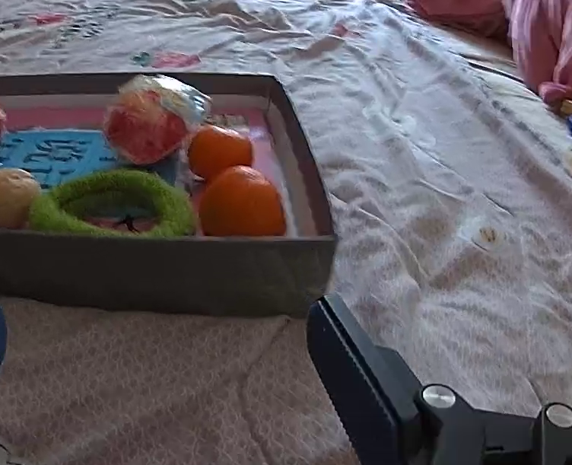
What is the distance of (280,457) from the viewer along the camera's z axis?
0.142 metres

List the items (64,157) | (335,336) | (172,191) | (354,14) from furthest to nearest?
(354,14) > (64,157) > (172,191) > (335,336)

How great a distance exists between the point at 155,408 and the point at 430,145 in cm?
30.1

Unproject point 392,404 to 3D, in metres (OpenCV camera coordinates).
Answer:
(0.021, 0.031, 0.081)

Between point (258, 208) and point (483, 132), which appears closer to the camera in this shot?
point (258, 208)

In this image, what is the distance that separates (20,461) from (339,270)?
0.159 metres

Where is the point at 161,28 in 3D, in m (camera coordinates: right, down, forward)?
(-0.157, -0.270, 0.562)

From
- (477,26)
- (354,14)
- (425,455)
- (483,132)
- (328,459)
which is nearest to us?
(425,455)

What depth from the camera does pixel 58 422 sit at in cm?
13.6

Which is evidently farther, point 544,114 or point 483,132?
point 544,114

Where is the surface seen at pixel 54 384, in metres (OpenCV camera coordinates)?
(-0.079, 0.057, 0.146)

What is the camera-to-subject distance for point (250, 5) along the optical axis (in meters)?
0.694

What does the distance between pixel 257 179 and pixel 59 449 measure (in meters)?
0.130

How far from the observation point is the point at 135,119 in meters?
0.246

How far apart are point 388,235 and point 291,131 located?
0.094 m

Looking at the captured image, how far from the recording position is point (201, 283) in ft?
0.590

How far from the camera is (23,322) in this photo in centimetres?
16.3

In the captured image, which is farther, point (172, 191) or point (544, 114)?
point (544, 114)

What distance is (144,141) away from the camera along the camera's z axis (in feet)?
0.812

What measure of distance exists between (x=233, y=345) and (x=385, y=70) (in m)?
0.425

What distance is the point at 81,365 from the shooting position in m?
0.155

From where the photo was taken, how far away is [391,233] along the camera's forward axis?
252 mm

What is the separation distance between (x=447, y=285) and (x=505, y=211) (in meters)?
0.098
